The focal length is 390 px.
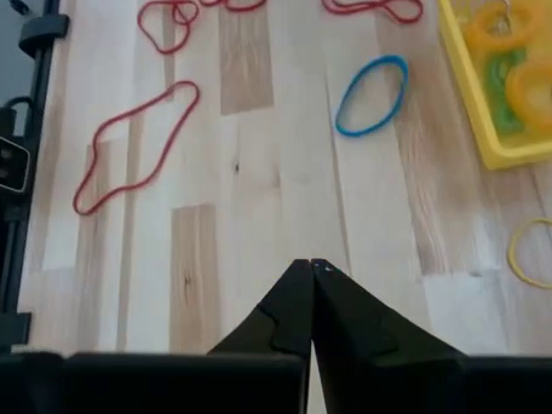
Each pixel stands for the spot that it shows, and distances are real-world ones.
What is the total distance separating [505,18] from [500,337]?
0.217 meters

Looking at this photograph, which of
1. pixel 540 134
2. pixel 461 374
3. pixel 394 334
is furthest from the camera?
pixel 540 134

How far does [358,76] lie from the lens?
0.304 meters

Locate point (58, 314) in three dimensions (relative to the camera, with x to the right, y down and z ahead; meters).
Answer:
(-0.175, 0.086, 0.310)

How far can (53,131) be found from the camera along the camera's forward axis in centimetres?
37.2

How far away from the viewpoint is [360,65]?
1.010 feet

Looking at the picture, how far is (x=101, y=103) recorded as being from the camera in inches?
14.44

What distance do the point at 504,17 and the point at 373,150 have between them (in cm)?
13.1

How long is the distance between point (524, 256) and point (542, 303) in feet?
0.094

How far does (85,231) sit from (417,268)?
26.4cm

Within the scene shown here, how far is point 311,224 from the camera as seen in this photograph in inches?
11.01

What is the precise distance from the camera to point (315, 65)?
0.318m

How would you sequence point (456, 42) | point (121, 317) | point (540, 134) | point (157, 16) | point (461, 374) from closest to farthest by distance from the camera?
point (461, 374), point (456, 42), point (540, 134), point (121, 317), point (157, 16)

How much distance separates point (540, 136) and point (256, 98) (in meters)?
0.205

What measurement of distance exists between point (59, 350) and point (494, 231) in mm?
325

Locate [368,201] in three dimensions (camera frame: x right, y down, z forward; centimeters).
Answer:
(6.5, -0.4, 27.4)

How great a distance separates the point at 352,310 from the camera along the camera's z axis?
7.2 centimetres

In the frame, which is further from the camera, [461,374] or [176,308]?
[176,308]

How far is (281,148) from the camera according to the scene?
11.97 inches

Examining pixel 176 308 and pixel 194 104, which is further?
pixel 194 104

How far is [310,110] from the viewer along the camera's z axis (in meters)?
0.307

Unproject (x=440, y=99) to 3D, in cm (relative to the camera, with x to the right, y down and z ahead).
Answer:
(11.8, -7.7, 28.3)

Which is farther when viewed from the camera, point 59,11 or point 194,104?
point 59,11
